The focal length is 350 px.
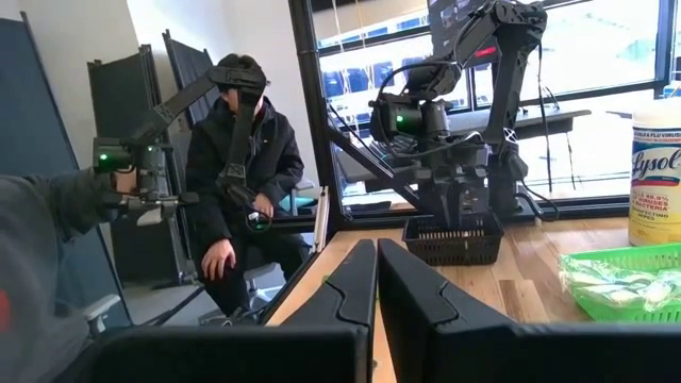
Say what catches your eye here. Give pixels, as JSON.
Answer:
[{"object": "seated person", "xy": [273, 152]}]

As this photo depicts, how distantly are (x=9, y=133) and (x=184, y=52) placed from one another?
44.51 inches

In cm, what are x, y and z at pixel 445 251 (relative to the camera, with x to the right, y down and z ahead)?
(15.8, 9.5, 54.9)

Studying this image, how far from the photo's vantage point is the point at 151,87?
2332mm

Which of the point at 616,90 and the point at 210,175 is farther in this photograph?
the point at 616,90

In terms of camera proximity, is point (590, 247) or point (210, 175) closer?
point (590, 247)

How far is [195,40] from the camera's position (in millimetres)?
2796

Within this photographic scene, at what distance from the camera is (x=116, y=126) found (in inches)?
94.91

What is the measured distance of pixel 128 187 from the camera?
0.572 metres

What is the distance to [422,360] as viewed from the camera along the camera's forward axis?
2.49 inches

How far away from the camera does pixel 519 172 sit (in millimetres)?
654

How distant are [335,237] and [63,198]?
1.620 ft

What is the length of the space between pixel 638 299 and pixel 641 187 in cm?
25.3

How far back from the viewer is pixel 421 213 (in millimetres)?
759

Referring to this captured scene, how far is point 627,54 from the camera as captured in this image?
287.6 cm

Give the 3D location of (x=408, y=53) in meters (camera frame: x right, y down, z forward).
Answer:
(0.569, -1.277, 3.163)

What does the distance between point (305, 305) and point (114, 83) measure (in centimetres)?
290.8
